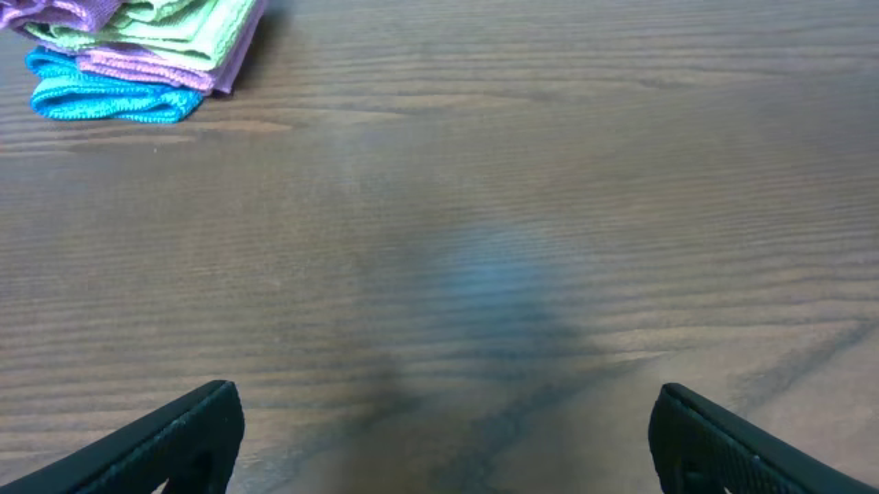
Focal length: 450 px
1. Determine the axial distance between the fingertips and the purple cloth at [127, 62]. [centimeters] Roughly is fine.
Approximately 21 centimeters.
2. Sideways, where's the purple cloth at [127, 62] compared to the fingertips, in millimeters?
My estimate is 184 millimeters to the left.
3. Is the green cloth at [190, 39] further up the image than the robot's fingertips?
Yes.
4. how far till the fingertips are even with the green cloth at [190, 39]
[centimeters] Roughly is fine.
Roughly 21 centimeters.
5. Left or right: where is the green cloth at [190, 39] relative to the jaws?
Going by the photo, left.
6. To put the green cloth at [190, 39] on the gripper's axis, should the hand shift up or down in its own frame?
Shift up.
